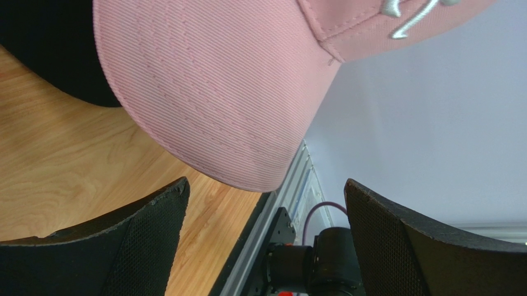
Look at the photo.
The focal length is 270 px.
In the image, the sideways direction away from the pale pink baseball cap near <220, 66> for the gripper is right.
The black cap near <46, 26> sits, compared with the pale pink baseball cap near <220, 66>, to the left in the photo.
